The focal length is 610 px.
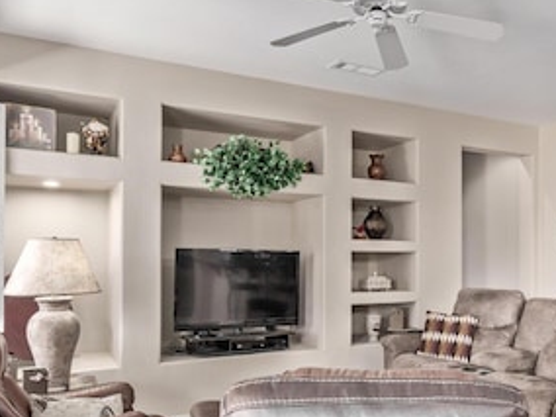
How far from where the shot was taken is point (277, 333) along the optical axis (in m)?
5.13

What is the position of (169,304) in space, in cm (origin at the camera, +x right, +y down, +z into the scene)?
(-85, 79, 521)

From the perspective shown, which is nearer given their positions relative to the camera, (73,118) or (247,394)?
(247,394)

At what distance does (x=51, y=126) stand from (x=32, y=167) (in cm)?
34

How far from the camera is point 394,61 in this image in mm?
3157

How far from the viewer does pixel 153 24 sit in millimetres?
4056

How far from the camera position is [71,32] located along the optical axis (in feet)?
14.1

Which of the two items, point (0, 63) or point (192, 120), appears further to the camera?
point (192, 120)

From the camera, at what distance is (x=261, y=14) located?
377cm

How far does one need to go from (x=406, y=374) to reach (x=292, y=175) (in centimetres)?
356

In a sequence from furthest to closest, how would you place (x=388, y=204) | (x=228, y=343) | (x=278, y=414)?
1. (x=388, y=204)
2. (x=228, y=343)
3. (x=278, y=414)

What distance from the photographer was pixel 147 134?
468 centimetres

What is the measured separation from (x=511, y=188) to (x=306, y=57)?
3.25 metres

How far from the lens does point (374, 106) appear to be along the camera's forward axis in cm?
545

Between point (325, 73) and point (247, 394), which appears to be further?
point (325, 73)

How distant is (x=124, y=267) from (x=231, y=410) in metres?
3.47

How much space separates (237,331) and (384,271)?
5.57 ft

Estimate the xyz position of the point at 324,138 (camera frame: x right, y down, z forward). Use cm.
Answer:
(41, -59, 525)

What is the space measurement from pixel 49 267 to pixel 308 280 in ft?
6.99

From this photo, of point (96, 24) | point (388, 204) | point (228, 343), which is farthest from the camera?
point (388, 204)

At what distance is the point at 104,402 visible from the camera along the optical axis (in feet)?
10.4

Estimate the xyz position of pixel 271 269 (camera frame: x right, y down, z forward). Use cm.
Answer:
(-3, 50, 508)

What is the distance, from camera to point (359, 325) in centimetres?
572
